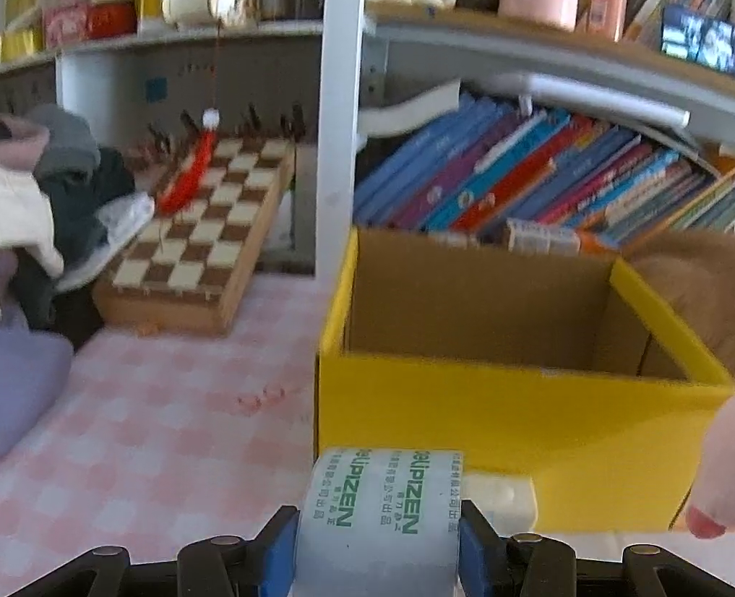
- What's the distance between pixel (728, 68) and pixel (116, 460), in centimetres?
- Around 73.9 cm, point to point.
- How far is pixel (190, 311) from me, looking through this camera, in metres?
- Pixel (190, 311) sits about 0.486 m away.
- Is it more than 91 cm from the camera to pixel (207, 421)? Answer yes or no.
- no
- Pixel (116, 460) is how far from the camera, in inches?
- I'd estimate 13.3 in.
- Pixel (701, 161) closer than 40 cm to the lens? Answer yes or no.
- no
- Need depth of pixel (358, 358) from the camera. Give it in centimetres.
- Estimated at 25.5 cm.
